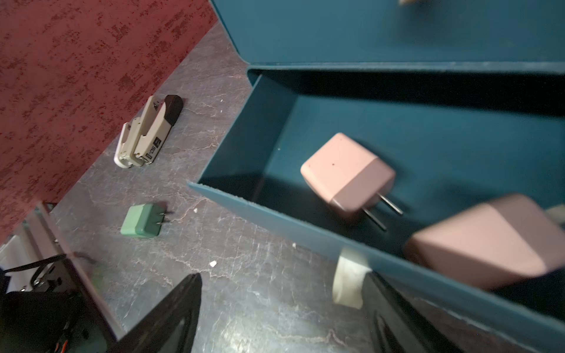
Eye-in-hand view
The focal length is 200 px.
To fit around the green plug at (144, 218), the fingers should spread 5.1cm.
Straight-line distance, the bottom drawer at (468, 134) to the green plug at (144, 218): 34.9cm.
